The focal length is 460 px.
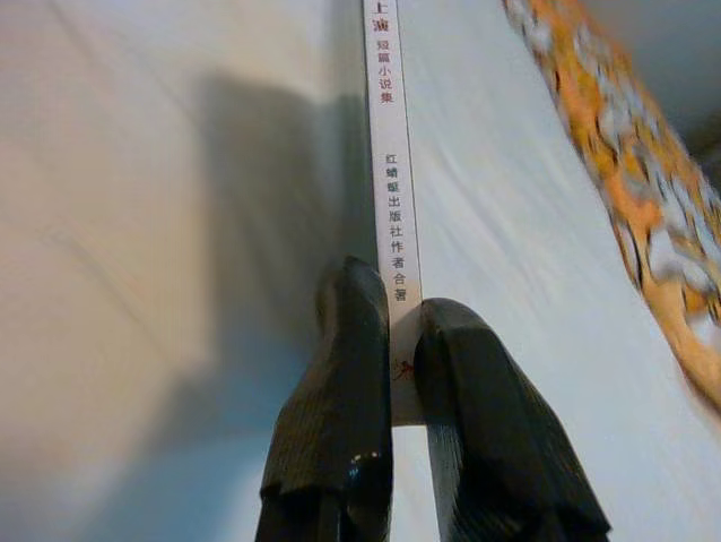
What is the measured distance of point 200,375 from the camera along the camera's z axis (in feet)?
0.561

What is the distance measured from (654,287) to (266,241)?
49.3 cm

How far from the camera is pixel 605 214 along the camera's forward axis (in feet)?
1.866

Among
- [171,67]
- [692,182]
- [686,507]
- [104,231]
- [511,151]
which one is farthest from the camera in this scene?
[692,182]

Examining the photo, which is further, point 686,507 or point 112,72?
point 686,507

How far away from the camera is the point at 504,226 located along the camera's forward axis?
0.390 metres

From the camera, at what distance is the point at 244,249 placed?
0.211 m

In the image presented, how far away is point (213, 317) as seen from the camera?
18.5 cm

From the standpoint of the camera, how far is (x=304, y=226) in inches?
9.42

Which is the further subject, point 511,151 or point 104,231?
point 511,151

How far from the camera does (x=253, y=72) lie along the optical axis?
27.9 centimetres

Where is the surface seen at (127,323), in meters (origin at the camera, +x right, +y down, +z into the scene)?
(-0.084, 0.019, 0.165)

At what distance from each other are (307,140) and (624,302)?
0.386m

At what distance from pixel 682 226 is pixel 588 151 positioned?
8.21 inches

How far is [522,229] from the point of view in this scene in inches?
16.16

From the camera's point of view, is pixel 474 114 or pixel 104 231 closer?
pixel 104 231

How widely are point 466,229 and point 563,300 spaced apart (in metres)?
0.120

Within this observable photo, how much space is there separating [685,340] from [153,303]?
53.4 cm

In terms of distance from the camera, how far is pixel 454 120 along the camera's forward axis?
429mm

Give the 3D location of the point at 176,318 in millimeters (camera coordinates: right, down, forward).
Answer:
(-70, 18, 176)

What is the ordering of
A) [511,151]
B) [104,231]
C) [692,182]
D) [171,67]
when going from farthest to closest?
[692,182] → [511,151] → [171,67] → [104,231]

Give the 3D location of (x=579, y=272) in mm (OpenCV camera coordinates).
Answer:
(213, 1, 443)

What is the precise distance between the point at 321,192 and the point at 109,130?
0.108m
